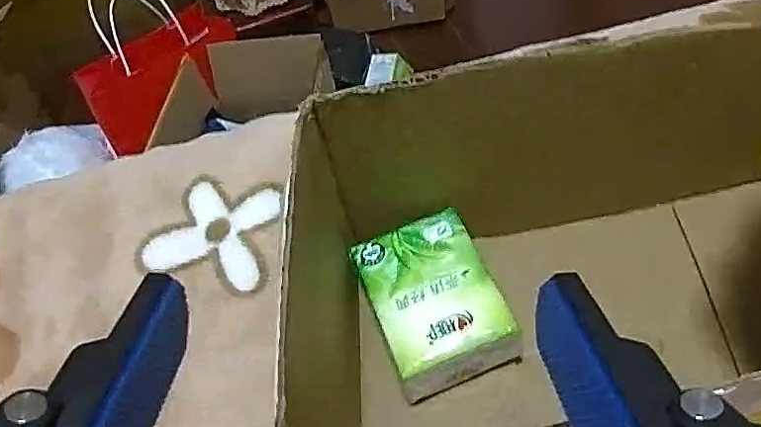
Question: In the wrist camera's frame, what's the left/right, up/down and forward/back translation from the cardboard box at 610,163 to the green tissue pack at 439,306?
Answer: left 3.2 inches, down 2.2 inches, back 1.0 inches

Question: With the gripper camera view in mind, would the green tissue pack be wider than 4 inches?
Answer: no

